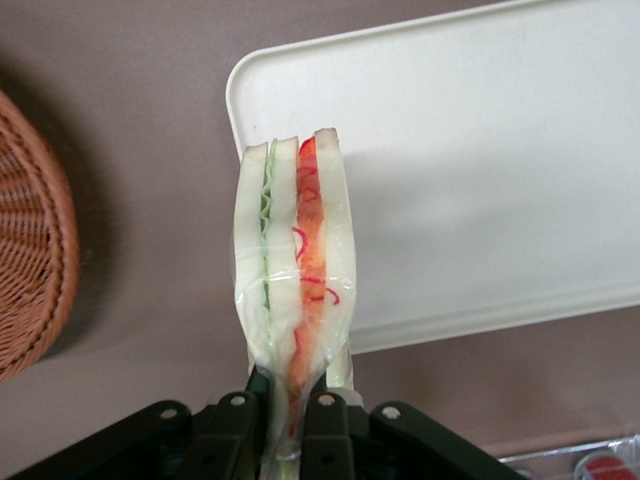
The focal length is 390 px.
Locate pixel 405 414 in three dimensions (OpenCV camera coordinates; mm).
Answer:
(23, 47, 107)

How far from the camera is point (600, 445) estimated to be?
41.1cm

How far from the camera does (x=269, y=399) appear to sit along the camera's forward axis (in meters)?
0.131

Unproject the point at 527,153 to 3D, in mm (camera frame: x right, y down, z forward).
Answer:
(169, -76, 317)

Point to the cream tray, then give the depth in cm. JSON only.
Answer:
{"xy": [481, 161], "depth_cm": 31.9}

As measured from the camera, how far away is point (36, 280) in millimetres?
329

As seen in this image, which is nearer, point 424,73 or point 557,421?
point 424,73

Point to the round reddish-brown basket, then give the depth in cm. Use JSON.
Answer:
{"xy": [29, 269], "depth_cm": 32.6}

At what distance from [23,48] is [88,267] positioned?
0.572 feet

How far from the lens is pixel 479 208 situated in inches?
13.02

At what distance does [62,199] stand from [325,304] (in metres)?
0.222

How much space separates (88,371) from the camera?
374mm

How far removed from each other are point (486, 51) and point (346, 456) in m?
0.308

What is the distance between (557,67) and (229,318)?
0.344 meters

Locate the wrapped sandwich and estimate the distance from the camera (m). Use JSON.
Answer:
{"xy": [296, 279], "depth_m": 0.148}

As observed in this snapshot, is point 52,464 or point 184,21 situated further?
point 184,21

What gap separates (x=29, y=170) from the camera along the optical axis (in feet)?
0.842

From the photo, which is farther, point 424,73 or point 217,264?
point 217,264

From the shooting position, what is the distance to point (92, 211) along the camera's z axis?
32.5cm

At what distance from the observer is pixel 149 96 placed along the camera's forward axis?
29.9 centimetres
